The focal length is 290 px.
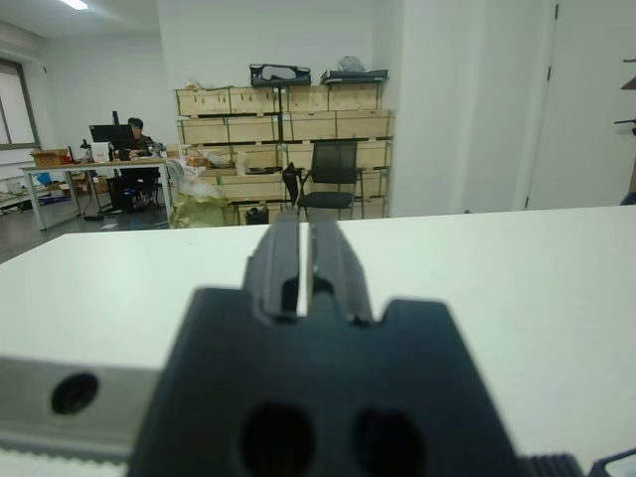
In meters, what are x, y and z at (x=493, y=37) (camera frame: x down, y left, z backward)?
(-1.291, -1.225, -1.837)

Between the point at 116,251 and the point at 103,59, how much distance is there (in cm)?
401.6

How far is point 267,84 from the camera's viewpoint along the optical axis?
2.131 m

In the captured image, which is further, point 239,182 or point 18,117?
point 18,117

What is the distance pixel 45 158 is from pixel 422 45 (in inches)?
123.88

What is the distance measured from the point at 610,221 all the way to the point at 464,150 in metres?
1.890

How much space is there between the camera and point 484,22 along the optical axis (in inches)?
71.55

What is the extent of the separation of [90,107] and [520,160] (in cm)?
441.8

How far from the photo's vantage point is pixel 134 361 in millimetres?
248

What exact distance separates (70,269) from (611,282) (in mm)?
674

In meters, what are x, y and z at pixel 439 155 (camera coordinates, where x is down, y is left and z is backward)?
(-0.618, -1.015, -2.145)

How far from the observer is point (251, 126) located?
7.020 ft

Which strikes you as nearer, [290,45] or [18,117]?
[290,45]

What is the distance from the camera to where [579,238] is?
0.416 meters

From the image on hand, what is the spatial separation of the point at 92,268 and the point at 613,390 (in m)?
0.559

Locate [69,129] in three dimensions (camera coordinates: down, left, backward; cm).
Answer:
(-135.7, 284.9, -357.0)

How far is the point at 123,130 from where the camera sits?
255.5 centimetres

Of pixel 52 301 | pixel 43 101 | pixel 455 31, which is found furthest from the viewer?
pixel 43 101

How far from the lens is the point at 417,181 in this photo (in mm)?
2217

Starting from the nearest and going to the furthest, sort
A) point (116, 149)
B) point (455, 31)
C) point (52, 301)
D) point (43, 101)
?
point (52, 301)
point (455, 31)
point (116, 149)
point (43, 101)

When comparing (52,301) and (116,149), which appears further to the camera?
(116,149)

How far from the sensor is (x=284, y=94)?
2.197m

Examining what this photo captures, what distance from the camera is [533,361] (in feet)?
0.751
